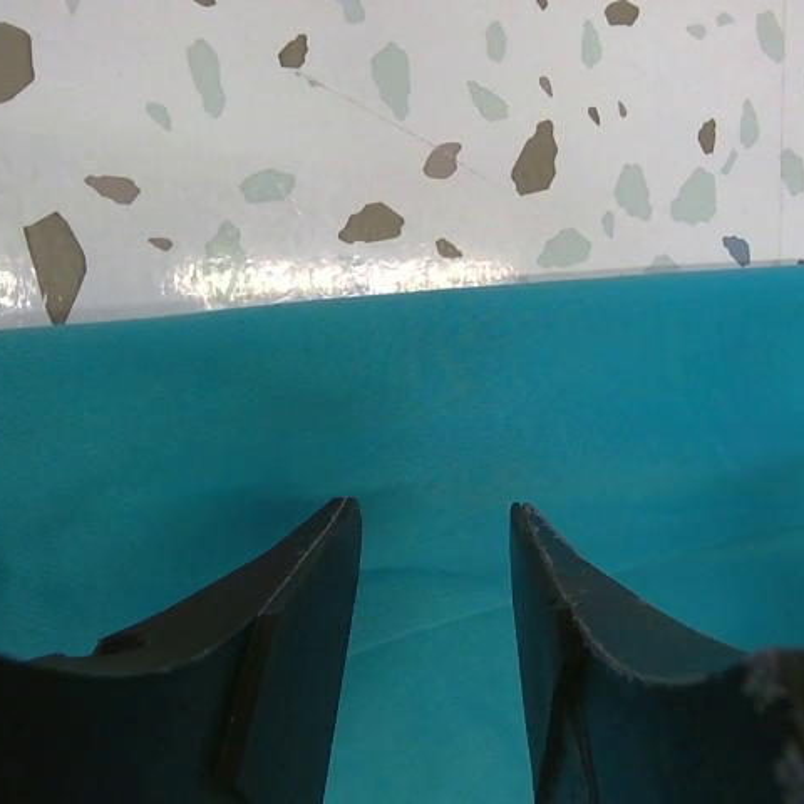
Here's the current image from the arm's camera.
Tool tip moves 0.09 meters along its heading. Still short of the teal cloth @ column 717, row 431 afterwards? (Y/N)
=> N.
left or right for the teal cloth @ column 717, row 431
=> Right.
